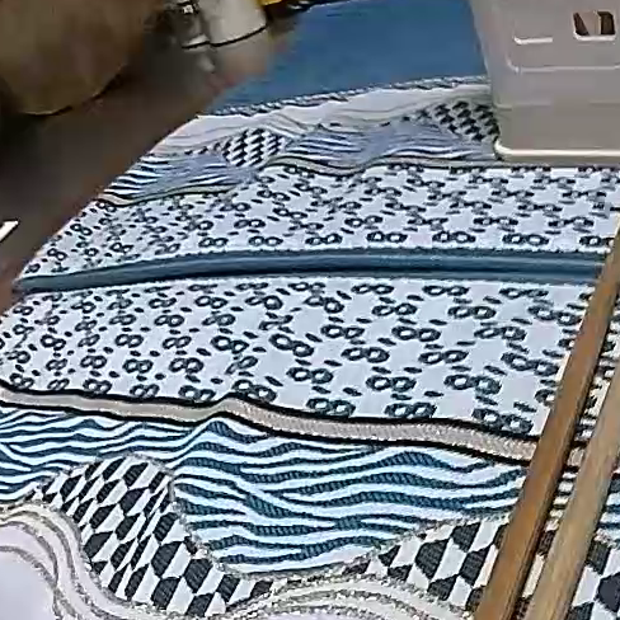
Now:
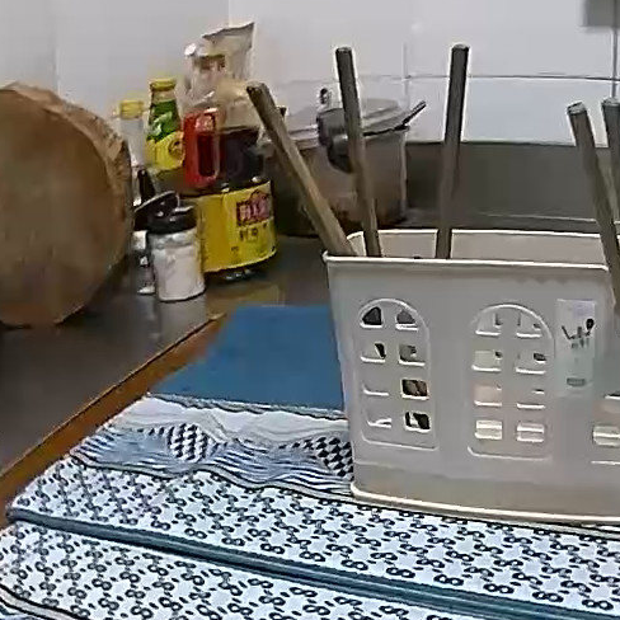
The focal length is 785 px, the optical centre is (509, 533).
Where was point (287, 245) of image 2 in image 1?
out of view
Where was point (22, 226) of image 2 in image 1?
[34, 4]
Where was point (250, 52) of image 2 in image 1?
out of view
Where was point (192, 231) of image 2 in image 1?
out of view
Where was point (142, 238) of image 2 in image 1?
out of view
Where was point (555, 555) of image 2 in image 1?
out of view
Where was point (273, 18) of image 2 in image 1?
out of view
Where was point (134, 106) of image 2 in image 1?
out of view
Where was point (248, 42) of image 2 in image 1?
out of view
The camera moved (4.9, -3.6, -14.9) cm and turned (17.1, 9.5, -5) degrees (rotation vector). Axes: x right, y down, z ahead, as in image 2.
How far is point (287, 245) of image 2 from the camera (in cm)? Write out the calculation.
Same point in image 1: out of view, so can't triangulate
Estimated depth ≈ 102.8 cm
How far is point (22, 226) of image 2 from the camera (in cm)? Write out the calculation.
Same point in image 1: (34, 4)
Lens distortion: too large to triangulate
Estimated depth ≈ 73.5 cm
